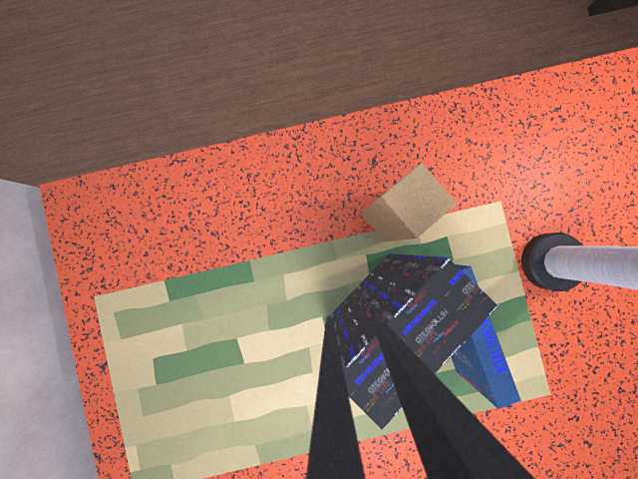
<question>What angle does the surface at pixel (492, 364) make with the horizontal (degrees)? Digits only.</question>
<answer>0</answer>
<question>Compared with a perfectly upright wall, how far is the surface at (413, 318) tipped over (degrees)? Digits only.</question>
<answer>90</answer>
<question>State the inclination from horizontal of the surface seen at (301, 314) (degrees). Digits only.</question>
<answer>0</answer>
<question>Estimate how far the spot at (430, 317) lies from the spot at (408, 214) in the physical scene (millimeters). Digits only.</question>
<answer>111</answer>
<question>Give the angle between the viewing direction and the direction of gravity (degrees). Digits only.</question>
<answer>2</answer>
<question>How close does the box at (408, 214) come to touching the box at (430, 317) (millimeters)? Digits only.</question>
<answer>20</answer>
